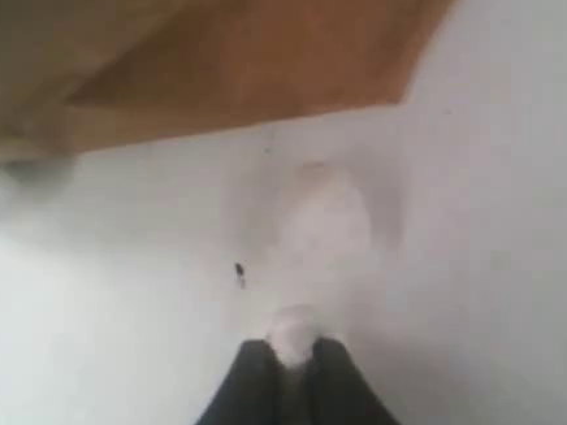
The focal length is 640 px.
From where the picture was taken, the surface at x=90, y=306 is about 6 in away.
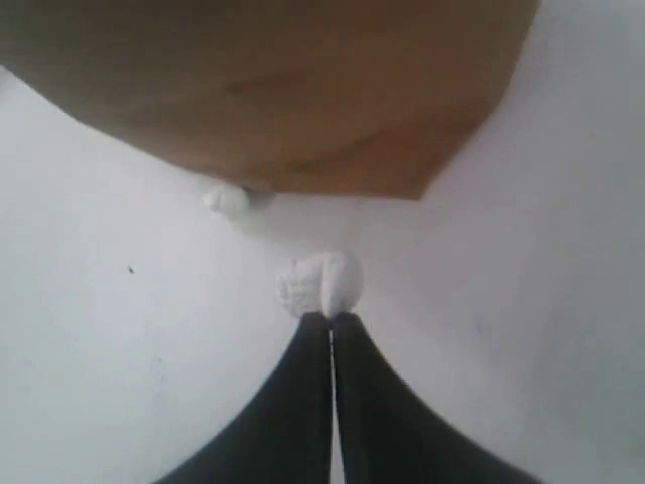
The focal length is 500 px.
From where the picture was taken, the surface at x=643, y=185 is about 9 in away.
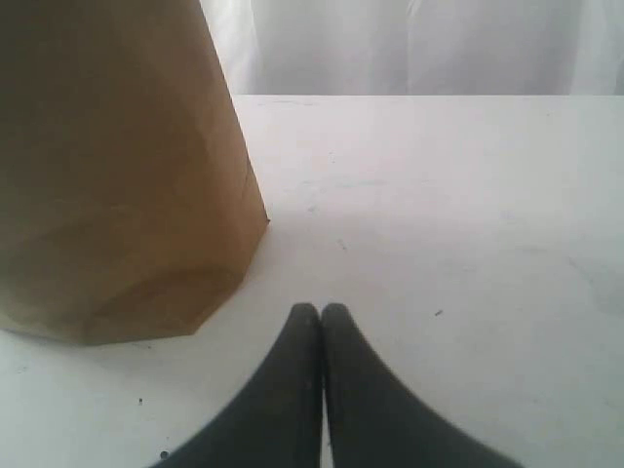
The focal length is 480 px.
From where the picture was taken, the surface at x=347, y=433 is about 3 in away.
